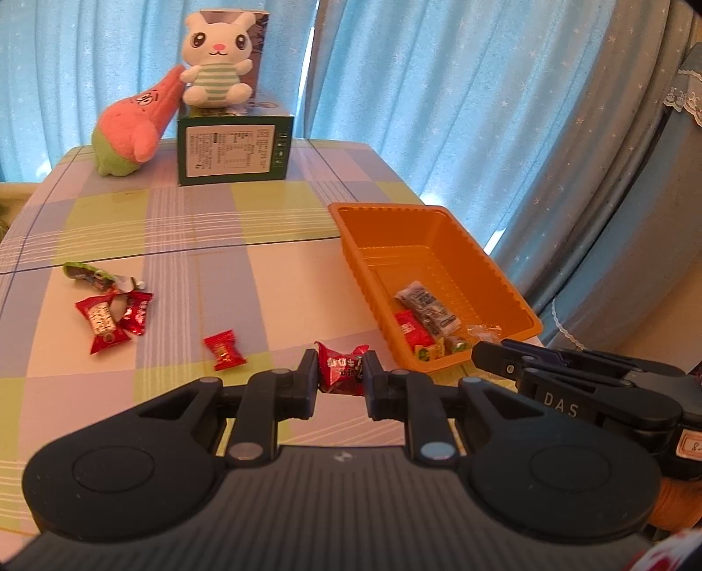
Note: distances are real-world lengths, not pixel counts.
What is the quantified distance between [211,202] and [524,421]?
532 mm

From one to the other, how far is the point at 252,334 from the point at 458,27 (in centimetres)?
88.0

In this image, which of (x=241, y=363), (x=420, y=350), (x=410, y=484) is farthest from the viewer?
(x=420, y=350)

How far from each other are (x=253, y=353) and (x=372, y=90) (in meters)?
0.77

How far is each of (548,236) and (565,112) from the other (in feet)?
1.73

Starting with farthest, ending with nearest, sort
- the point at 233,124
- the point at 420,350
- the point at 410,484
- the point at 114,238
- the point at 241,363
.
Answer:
the point at 233,124, the point at 114,238, the point at 420,350, the point at 241,363, the point at 410,484

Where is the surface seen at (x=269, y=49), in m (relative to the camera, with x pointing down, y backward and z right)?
(-0.538, -0.626, -0.172)

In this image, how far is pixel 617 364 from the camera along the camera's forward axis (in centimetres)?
14.6

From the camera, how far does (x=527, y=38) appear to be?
65.5 cm

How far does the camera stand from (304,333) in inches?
14.61

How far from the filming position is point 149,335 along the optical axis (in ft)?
1.03

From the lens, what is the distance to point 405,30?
2.148 feet

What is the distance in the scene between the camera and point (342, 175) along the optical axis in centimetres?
67.0

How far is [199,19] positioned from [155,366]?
0.56m

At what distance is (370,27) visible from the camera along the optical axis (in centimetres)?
67.7

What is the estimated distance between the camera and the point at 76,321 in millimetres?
290

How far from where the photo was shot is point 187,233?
1.435 feet

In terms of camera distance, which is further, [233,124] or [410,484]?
[233,124]

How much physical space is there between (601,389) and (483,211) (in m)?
1.04

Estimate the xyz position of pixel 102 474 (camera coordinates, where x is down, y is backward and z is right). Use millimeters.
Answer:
(39, -43, -47)

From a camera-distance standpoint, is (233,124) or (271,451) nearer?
(271,451)

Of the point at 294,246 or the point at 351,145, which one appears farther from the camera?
the point at 351,145

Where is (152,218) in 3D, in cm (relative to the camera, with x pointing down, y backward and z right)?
(-9.3, -44.3, -29.5)
